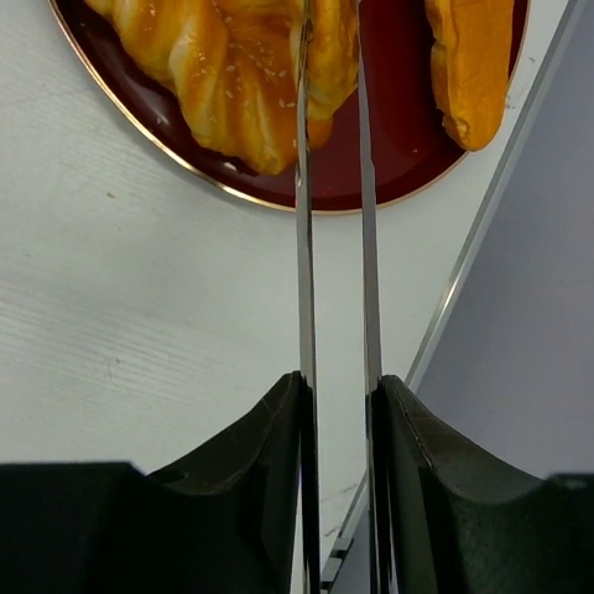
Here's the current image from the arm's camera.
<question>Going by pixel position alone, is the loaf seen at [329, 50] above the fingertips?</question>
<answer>Yes.</answer>
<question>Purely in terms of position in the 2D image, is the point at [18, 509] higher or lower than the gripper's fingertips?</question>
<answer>In the 2D image, the point at [18, 509] appears lower than the gripper's fingertips.</answer>
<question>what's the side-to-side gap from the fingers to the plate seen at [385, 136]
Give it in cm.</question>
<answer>About 2.8 cm right.</answer>
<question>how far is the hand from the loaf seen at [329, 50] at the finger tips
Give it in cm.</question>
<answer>12.3 cm.</answer>
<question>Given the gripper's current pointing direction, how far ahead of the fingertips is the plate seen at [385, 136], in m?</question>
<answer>0.213 m.</answer>
